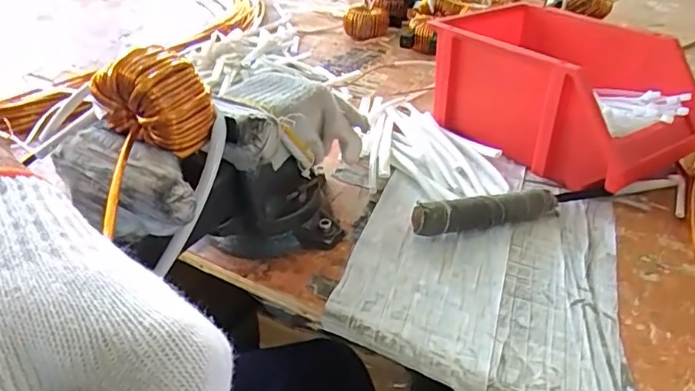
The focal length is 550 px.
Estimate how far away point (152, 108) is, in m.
0.337
